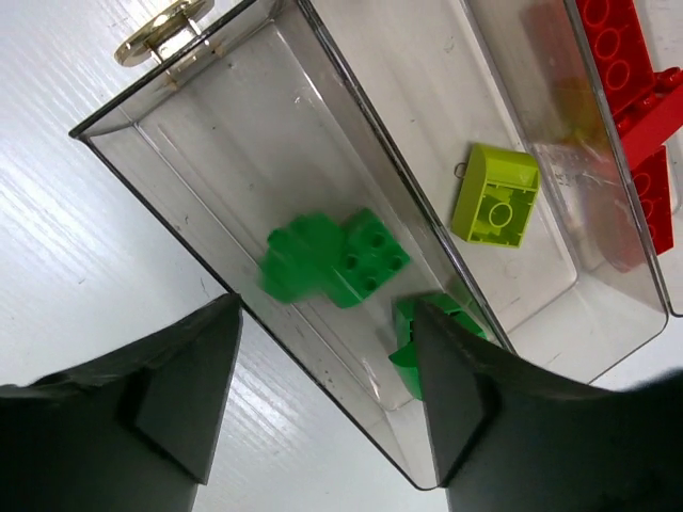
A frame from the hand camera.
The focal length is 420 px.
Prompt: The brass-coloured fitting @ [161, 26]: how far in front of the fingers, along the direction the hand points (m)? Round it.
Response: roughly 0.06m

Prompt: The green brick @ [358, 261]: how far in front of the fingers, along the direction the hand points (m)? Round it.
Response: roughly 0.04m

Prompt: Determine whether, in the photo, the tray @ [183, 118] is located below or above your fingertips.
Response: above

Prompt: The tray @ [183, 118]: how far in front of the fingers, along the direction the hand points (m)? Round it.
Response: roughly 0.08m

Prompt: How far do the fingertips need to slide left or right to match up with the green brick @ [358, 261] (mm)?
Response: right: 14mm

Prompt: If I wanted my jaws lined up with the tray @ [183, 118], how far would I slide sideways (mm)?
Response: left: 64mm

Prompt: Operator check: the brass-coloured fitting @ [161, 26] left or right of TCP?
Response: left

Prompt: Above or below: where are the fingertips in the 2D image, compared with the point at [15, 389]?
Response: above

